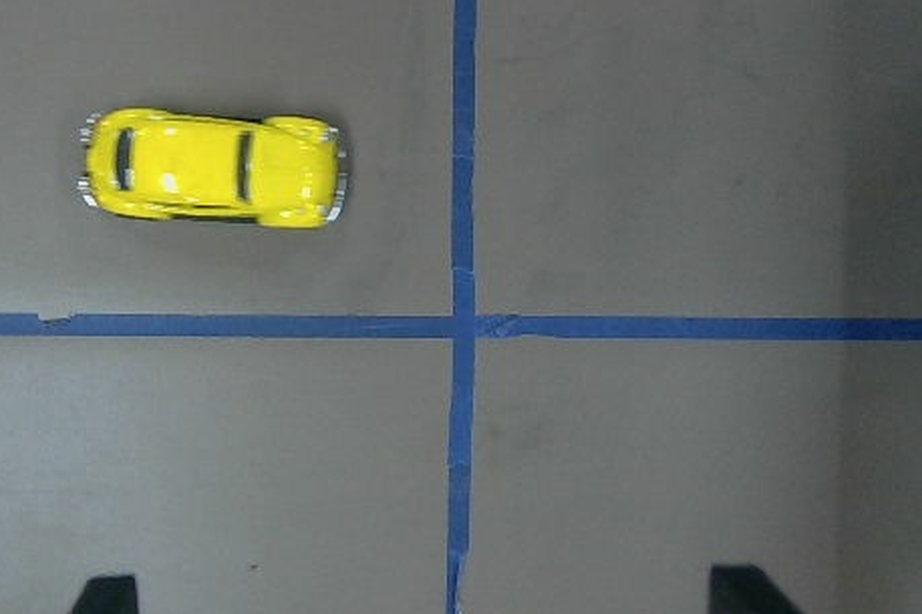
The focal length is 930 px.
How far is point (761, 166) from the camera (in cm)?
42.4
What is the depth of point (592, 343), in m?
0.425
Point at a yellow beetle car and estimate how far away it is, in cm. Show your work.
Location: (158, 164)
Endpoints: (85, 161), (347, 175)
Size in pixels = sqrt((347 - 85)**2 + (175 - 161)**2) = 262 px
Real size ~ 11.3 cm
Distance = focal length * real size / size in pixels = 930 * 11.3 / 262 = 40.1 cm
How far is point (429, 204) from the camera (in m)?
0.423
